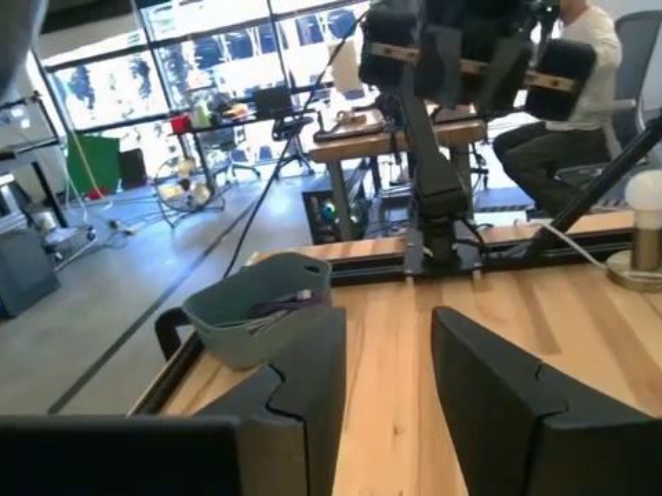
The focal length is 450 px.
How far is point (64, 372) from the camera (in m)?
2.277
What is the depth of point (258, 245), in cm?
316.4
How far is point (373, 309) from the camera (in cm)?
69.5
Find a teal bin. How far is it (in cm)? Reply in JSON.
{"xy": [290, 273], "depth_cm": 75.6}
